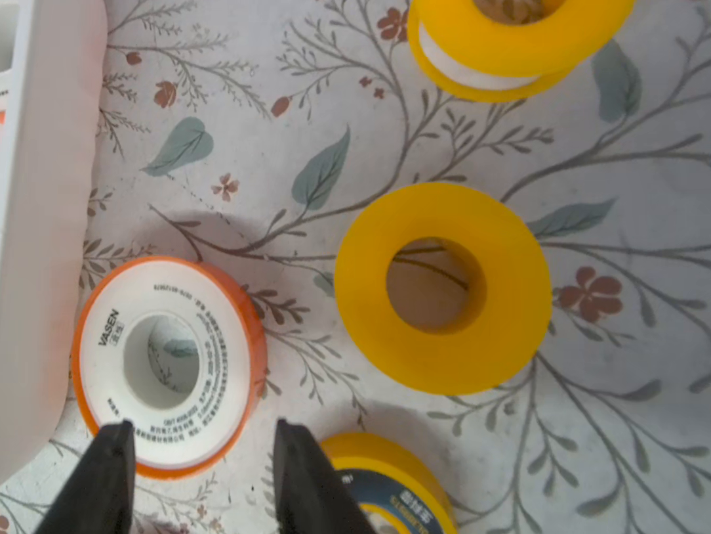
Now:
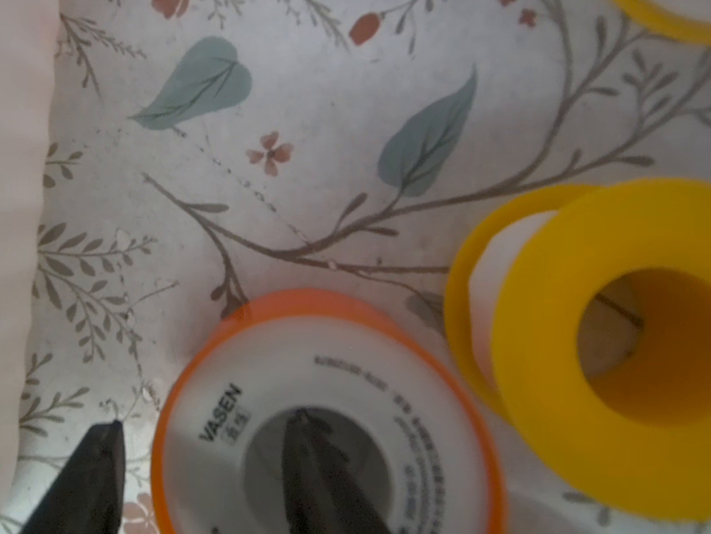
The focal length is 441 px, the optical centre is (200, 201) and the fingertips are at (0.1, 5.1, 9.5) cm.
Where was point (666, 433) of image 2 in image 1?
[442, 339]
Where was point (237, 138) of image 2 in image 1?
[205, 179]
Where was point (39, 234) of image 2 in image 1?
[84, 247]
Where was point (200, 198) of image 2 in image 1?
[183, 218]
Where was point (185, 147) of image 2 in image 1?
[174, 186]
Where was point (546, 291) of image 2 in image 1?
[363, 255]
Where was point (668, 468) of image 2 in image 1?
[445, 361]
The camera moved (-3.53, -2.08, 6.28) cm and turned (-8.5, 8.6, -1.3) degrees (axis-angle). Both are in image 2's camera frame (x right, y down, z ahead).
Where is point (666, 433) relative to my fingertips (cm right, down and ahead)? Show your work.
Same point in image 1: (442, 339)
Lens distortion: small
Without the rotation = (442, 339) rotated by (8.5, -8.6, 1.3) degrees = (353, 267)
Parallax in x = 353 - 666 = -313 px
Pixels from centre = 353 - 200 = 153 px
Depth = (focal length * move right - pixels from centre * move ahead) / parallax = (441 * (-3.53) - 153 * 6.28) / (-313) = (-1556.73 - 960.84) / (-313) = -2517.57 / (-313) = 8.0 cm
Right of the camera: about 8.4 cm
Down from the camera: about 4.0 cm
Offset = (right, down, depth) - fingertips = (8.4, 4.0, 8.0) - (0.1, 5.1, 9.5) = (8.3, -1.1, -1.5) cm
Would the fingertips close on that exact spot? no
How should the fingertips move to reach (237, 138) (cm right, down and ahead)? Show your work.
Same point in image 1: (205, 179)
Lens distortion: small
Without the rotation = (205, 179) rotated by (8.5, -8.6, 1.3) degrees = (139, 111)
Parallax in x = 139 - 237 = -98 px
Pixels from centre = 139 - 200 = -61 px
Depth = (focal length * move right - pixels from centre * move ahead) / parallax = (441 * (-3.53) - (-61) * 6.28) / (-98) = (-1556.73 - (-383.08)) / (-98) = -1173.65 / (-98) = 12.0 cm
Right of the camera = (x - centre x) * depth / focal length = (237 - 200) * 12.0 / 441 = 1.0 cm
Down from the camera = (y - centre y) * depth / focal length = (138 - 201) * 12.0 / 441 = -1.7 cm
Offset = (right, down, depth) - fingertips = (1.0, -1.7, 12.0) - (0.1, 5.1, 9.5) = (0.9, -6.8, 2.5) cm
Would the fingertips close on that exact spot? no
